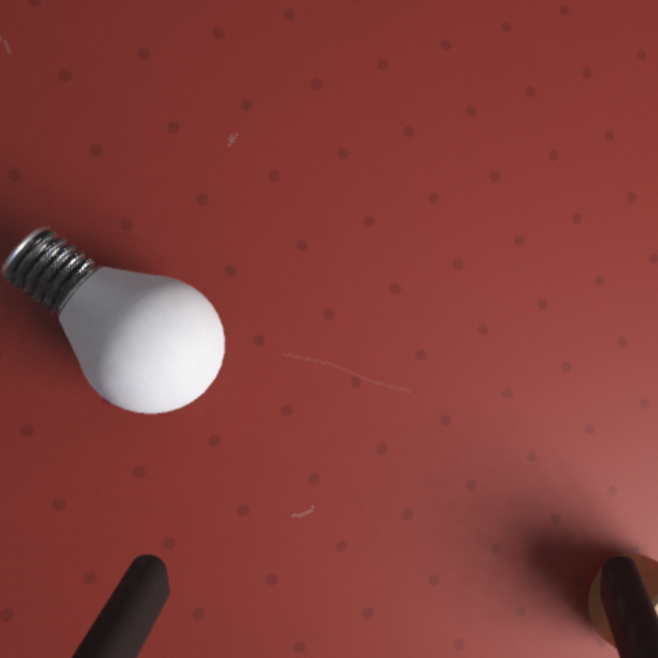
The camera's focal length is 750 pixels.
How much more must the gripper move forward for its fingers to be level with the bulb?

0.044 metres

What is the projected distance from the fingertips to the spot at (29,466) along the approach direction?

0.055 metres

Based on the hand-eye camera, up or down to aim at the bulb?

Up

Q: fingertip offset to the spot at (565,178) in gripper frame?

Right by 0.051 metres, up by 0.060 metres, forward by 0.124 metres

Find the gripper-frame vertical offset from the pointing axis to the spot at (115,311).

Up by 0.038 metres

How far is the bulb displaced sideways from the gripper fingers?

Left by 0.063 metres

